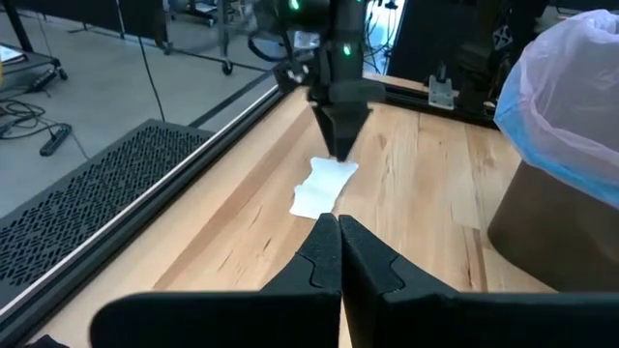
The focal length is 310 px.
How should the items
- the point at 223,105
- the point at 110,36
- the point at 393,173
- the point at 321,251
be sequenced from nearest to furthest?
1. the point at 321,251
2. the point at 393,173
3. the point at 223,105
4. the point at 110,36

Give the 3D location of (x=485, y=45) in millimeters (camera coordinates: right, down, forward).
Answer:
(303, -231, 545)

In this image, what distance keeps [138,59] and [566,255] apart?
3.506 m

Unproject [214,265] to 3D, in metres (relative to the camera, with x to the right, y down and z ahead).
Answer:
(-0.099, 0.089, 0.315)

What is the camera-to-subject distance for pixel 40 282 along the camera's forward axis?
0.894 feet

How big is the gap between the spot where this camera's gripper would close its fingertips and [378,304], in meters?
0.049

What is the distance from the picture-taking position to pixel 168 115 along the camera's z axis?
2196 millimetres

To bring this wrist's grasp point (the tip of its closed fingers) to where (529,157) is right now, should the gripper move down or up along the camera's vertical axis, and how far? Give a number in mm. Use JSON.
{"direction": "up", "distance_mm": 38}

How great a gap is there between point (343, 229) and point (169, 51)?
12.207 ft

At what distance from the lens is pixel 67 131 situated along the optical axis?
1.885 metres

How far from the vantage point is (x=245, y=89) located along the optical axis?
2.649m

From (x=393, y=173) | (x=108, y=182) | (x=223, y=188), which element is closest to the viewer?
(x=223, y=188)

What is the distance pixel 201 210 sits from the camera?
1.224 feet

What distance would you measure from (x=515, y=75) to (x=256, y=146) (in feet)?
1.149

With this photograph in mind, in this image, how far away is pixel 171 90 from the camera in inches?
99.16

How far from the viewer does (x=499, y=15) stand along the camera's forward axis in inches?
20.31

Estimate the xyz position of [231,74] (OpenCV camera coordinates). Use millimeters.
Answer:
(-745, -950, 2895)

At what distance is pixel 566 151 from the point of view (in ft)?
0.849

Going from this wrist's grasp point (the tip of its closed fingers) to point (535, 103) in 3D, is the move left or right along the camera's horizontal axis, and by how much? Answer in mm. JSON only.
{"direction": "right", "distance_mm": 192}

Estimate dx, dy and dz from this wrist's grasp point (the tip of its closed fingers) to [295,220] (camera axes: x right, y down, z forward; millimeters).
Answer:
(-30, 33, 267)

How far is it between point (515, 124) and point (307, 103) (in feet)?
1.353

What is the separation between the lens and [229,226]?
35.9 centimetres

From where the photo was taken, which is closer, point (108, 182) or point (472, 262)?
point (472, 262)

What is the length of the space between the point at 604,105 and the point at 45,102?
2.884 meters

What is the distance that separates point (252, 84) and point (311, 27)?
2.537 meters

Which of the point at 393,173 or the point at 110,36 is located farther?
the point at 110,36

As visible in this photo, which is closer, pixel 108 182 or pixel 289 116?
pixel 289 116
